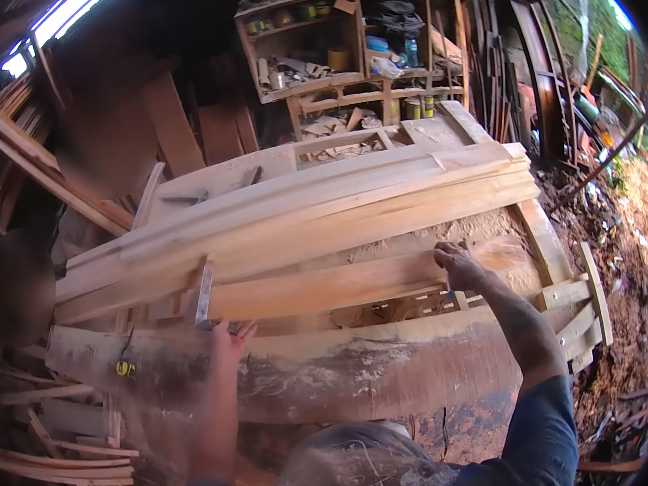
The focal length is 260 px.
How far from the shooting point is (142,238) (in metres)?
0.70

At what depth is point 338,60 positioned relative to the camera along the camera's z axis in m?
1.42

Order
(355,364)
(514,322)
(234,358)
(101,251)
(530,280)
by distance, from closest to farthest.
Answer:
(514,322) → (234,358) → (355,364) → (530,280) → (101,251)

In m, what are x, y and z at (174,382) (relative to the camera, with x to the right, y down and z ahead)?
(-0.388, 0.369, 0.538)

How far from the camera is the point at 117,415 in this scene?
50.6cm

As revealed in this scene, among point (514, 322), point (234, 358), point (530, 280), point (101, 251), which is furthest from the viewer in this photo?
point (101, 251)

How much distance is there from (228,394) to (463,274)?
51.1cm

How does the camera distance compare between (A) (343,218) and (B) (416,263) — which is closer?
(B) (416,263)

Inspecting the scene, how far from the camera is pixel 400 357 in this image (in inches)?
21.55

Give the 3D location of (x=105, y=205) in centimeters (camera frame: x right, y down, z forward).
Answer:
(-193.6, -36.6, 173.4)

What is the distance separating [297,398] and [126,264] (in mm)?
683

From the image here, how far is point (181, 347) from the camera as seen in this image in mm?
597

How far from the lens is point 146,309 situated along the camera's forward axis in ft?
2.60

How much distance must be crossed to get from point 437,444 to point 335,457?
1214 mm

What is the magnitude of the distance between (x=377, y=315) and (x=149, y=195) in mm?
1158

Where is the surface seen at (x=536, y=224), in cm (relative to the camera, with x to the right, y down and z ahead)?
(73.5, -7.2, 68.3)

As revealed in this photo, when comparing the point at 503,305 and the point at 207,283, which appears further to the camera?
the point at 207,283

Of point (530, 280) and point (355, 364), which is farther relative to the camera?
point (530, 280)

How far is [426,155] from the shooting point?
68.2 cm

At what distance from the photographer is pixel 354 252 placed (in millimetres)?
758

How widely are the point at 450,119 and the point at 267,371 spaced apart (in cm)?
123.0

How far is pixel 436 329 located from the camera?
57.0cm

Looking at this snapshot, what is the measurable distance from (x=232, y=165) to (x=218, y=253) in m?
0.55
